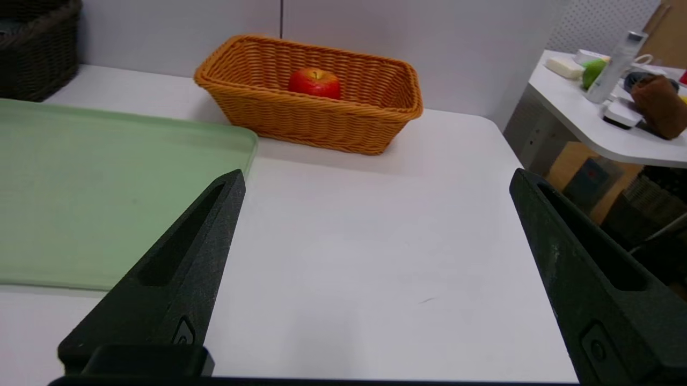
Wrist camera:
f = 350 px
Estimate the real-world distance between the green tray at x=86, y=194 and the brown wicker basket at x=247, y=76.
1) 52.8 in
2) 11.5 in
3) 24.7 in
2)

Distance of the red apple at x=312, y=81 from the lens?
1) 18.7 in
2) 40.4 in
1)

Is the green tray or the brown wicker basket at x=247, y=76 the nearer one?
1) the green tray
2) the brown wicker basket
1)

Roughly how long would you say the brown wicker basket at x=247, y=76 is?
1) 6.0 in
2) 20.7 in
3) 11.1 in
3)

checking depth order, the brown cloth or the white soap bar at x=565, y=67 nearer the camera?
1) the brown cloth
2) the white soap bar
1)

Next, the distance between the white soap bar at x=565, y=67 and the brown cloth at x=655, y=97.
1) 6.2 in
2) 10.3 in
2)

